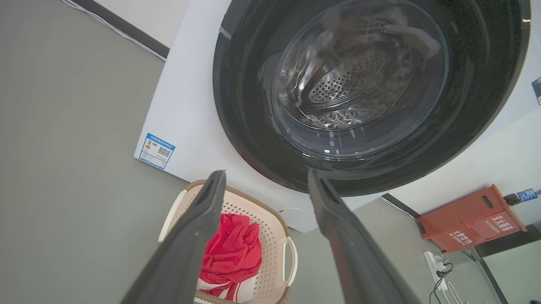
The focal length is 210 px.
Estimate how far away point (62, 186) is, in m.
0.424
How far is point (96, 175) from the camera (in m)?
0.478
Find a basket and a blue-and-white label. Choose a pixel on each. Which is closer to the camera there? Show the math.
Basket: pixel (271, 291), depth ≈ 44.3 cm
Blue-and-white label: pixel (157, 150), depth ≈ 49.8 cm
Depths: 44.3 < 49.8
Closer: basket
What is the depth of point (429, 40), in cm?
30.1
